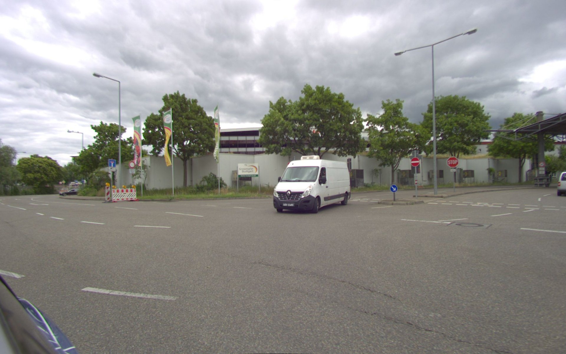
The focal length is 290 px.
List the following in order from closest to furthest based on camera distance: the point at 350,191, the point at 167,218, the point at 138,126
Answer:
the point at 167,218 → the point at 350,191 → the point at 138,126

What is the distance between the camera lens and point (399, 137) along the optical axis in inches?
1411

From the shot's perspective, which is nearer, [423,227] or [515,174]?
[423,227]

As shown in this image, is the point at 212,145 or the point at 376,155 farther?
the point at 376,155

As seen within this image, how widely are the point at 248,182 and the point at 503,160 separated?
4602cm

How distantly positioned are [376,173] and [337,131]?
546 inches

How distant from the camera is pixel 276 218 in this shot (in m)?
10.9

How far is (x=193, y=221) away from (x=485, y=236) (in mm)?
8561

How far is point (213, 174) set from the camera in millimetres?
32744

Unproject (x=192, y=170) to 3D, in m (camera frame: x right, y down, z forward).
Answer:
(-10.76, -0.62, 36.75)

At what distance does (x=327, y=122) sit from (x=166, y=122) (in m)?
17.5

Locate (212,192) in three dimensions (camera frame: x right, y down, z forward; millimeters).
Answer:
(-6766, 1594, 30051)

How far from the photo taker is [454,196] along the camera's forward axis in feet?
68.9

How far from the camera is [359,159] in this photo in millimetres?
37378

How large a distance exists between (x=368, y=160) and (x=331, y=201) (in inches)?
1048

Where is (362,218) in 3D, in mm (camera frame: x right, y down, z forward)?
(2966, 1452, 10428)

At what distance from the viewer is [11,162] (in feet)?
243

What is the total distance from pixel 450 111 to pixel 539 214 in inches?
1452

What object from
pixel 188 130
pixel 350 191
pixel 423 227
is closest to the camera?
pixel 423 227

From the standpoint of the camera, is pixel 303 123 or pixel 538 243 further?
pixel 303 123

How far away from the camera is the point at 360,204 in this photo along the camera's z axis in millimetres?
16101

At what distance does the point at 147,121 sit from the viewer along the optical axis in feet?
98.7

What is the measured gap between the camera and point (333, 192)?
47.7ft
